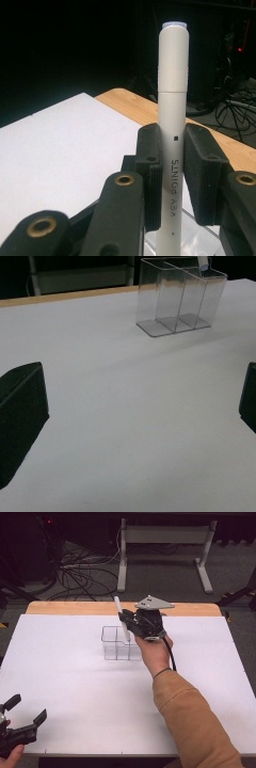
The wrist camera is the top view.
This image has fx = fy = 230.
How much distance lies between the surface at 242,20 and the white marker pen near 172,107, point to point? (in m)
roughly 2.04 m
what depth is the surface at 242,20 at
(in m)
I'd say 1.74 m.
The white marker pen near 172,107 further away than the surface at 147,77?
no
